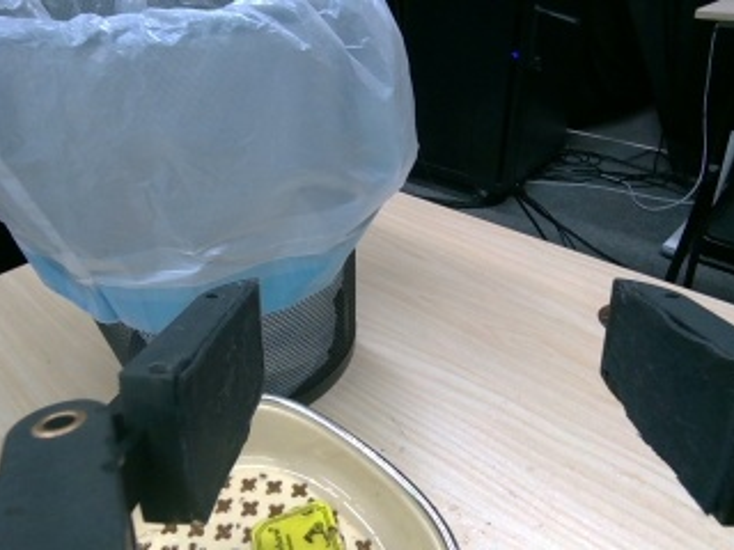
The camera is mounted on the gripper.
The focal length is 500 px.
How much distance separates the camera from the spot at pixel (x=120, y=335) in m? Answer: 0.34 m or so.
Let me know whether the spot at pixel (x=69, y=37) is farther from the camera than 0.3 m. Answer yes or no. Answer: no
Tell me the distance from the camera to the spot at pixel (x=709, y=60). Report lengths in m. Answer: The camera is 1.68 m from the spot at pixel (x=709, y=60).
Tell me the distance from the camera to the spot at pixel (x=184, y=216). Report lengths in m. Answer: It's about 0.23 m away.
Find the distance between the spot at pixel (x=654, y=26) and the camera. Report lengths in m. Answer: That's 1.79 m.
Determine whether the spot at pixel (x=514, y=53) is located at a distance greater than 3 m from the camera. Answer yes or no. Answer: no
